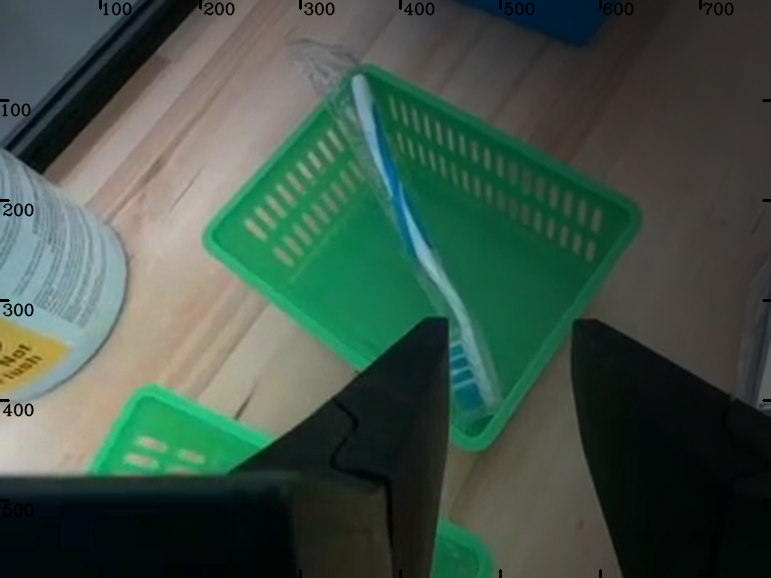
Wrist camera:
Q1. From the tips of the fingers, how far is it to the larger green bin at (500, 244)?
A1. roughly 20.4 cm

